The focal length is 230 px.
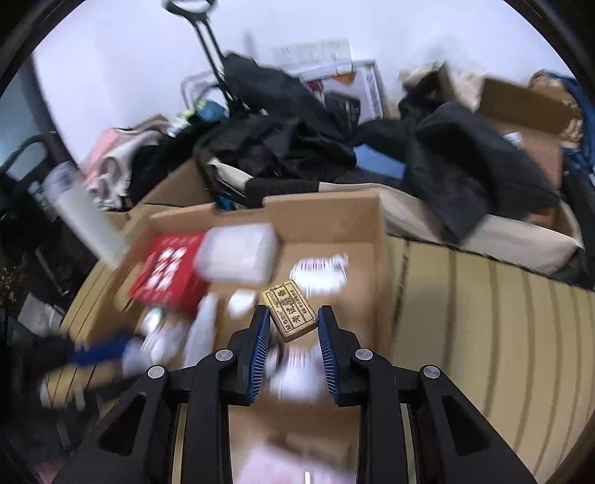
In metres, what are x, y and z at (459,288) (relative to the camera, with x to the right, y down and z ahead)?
(0.174, 0.037, 0.191)

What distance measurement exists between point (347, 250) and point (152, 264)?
24.9 cm

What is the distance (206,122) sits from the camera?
541 millimetres

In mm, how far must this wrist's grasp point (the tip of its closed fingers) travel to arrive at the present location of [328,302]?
93

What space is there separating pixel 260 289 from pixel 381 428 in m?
0.207

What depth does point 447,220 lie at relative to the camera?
21.0 cm

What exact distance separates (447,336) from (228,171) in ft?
1.512

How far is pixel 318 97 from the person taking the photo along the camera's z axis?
20.95 inches

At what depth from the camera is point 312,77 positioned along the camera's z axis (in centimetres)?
49.1

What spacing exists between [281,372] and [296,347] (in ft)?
0.089

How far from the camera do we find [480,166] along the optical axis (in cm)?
17.1

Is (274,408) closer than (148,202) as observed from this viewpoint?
Yes

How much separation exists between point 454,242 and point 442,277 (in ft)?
0.159

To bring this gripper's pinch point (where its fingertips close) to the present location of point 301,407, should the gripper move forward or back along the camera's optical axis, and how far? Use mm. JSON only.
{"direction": "forward", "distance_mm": 30}

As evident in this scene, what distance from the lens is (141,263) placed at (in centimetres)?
26.8

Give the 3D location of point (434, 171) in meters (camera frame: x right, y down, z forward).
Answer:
(0.162, -0.093, 0.214)

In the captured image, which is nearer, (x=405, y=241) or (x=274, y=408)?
(x=274, y=408)

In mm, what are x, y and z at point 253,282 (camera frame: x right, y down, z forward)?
(-41, 31, 236)

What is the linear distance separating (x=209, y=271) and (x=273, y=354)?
0.369 ft

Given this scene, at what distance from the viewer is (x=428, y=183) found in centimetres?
21.9

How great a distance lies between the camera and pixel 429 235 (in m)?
0.239

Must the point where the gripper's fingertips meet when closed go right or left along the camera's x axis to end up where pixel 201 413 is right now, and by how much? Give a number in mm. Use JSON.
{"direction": "left", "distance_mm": 26}

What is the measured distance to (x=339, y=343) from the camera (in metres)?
0.086

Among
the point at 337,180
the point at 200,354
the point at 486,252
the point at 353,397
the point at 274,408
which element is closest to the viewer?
the point at 353,397

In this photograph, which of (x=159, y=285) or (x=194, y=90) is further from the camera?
(x=194, y=90)

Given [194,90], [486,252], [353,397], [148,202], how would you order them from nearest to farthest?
[353,397], [486,252], [148,202], [194,90]

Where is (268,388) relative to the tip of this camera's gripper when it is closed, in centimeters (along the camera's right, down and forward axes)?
(-2.3, 8.2, 4.6)
